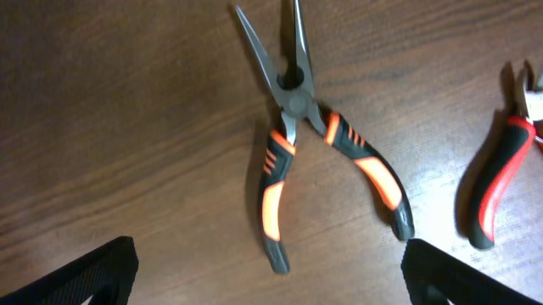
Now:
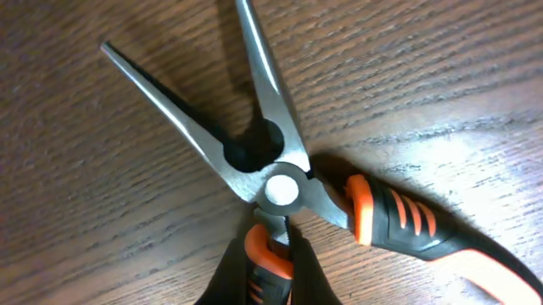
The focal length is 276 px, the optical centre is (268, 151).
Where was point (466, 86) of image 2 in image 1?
[369, 54]
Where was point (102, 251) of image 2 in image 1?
[170, 151]
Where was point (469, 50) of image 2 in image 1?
[368, 36]
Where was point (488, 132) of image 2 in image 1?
[383, 79]
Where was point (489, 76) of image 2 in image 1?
[380, 49]
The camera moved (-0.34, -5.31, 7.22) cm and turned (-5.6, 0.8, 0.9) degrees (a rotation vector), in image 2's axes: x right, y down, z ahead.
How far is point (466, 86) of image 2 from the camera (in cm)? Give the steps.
Match in image 1: (369, 54)
Lens distortion: small
Without the rotation = (369, 54) rotated by (5.6, -0.8, -0.9) degrees = (367, 21)
Shift in x = 367 - 466 = -99 px
Pixels from centre = 367 - 268 = 99 px
Depth = (focal length * move right - pixels from centre * move ahead) / shift = (276 * (-0.34) - 99 * 7.22) / (-99) = (-93.84 - 714.78) / (-99) = -808.62 / (-99) = 8.2 cm
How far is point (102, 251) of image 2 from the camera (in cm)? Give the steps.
Match in image 1: (170, 151)
Lens distortion: small
Without the rotation = (170, 151) rotated by (5.6, -0.8, -0.9) degrees = (165, 125)
Shift in y = 125 - 251 = -126 px
Pixels from centre = 125 - 151 = -26 px
Depth = (focal length * move down - pixels from centre * move ahead) / shift = (276 * (-5.31) - (-26) * 7.22) / (-126) = (-1465.56 - (-187.72)) / (-126) = -1277.84 / (-126) = 10.1 cm
